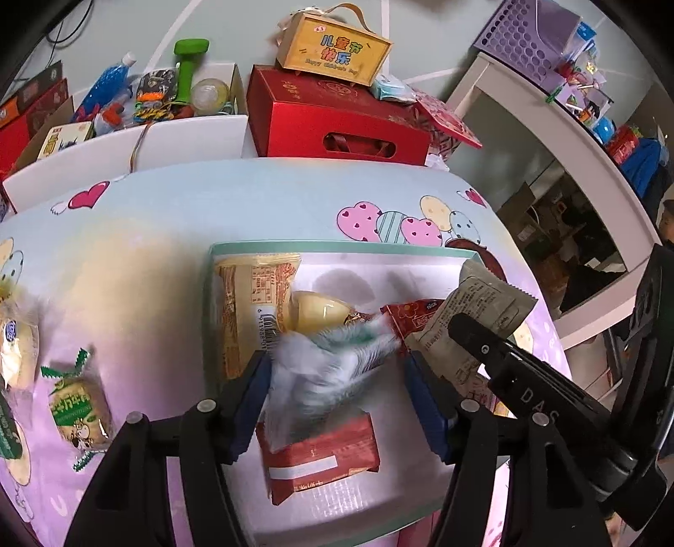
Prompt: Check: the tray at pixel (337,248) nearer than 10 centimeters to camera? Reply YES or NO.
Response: NO.

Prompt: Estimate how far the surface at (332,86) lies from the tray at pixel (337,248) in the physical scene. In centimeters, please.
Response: Straight line: 40.2 centimeters.

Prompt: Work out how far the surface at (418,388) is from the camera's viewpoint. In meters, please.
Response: 0.093 meters from the camera.

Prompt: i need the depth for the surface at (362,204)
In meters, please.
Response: Roughly 0.298 meters from the viewpoint.

